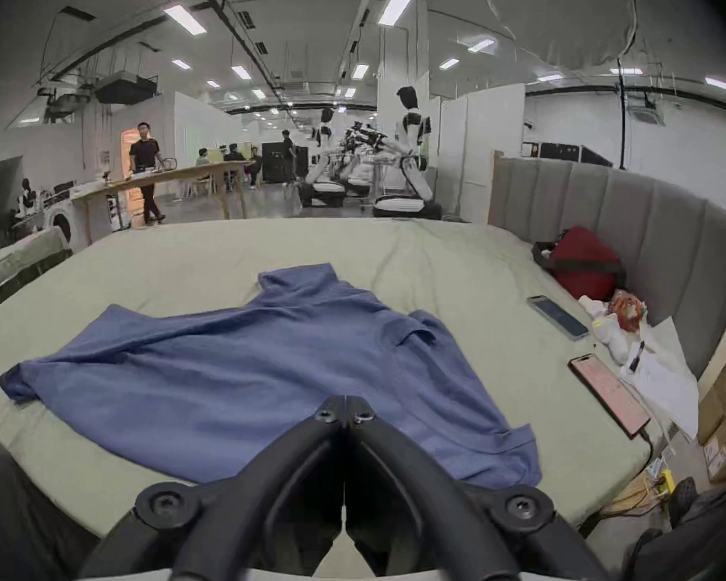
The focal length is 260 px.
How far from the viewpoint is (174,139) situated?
4.694 m

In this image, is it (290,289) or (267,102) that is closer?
(290,289)

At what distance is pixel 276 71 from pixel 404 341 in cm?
927.8

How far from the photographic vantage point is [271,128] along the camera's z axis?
6636mm

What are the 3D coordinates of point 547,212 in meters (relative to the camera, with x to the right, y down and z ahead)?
(0.656, -0.270, 0.742)

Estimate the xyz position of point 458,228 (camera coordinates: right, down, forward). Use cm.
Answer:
(40.4, -25.9, 102.3)

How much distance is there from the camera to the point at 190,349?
11.03 inches

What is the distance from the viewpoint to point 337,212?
3530 millimetres

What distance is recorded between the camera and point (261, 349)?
30.0cm

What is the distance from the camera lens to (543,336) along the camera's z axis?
37.8cm

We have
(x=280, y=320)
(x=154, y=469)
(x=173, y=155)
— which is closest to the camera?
(x=154, y=469)

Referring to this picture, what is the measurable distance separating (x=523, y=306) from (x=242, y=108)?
909.4cm

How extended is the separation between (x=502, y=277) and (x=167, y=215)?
5.476 metres

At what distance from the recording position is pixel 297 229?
2.918 ft

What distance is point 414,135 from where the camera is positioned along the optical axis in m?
2.142

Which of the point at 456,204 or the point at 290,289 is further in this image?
the point at 456,204

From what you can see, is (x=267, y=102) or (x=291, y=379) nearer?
(x=291, y=379)

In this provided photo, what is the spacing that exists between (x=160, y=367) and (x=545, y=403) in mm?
486

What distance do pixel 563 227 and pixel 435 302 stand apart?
0.618m

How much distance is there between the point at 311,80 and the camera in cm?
625.5

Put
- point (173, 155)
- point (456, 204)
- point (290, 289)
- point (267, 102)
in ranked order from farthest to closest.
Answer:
point (267, 102) > point (173, 155) > point (456, 204) > point (290, 289)

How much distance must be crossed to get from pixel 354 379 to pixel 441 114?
14.254ft

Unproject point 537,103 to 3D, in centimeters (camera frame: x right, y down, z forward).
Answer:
(558.2, -579.6, 549.0)
